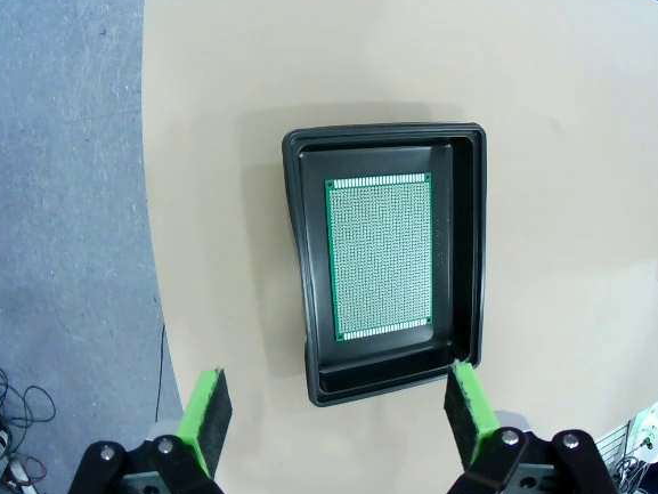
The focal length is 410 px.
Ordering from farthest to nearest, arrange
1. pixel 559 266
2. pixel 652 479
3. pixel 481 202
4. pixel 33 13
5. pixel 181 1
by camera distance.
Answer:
pixel 652 479
pixel 33 13
pixel 559 266
pixel 481 202
pixel 181 1

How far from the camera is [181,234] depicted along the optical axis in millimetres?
259

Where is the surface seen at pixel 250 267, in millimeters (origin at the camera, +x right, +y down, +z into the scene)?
(-53, 14, 276)

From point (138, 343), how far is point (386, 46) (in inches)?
45.88

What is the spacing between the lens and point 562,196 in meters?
0.333

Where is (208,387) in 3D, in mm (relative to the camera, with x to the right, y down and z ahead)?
(-40, 46, 127)

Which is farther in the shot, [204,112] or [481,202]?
[481,202]

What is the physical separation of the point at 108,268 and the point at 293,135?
41.57 inches

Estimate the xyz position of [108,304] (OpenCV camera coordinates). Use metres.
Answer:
(-0.656, 0.169, 1.099)

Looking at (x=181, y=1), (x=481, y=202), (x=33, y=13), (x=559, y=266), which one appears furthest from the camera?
(x=33, y=13)

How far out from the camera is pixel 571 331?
1.227 ft

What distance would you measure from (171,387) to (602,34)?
136.3 cm

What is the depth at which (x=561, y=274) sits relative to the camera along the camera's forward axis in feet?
1.156

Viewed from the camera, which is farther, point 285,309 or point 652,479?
point 652,479

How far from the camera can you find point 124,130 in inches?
39.85

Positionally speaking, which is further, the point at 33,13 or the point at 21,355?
the point at 21,355

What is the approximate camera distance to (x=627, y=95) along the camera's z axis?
13.16 inches

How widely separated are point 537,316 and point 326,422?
0.219 metres

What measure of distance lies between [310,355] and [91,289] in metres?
1.065

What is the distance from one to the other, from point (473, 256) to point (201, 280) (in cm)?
19.2

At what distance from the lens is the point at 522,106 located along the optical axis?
0.995 ft

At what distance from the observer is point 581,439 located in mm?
86

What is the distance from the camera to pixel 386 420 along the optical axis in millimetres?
334
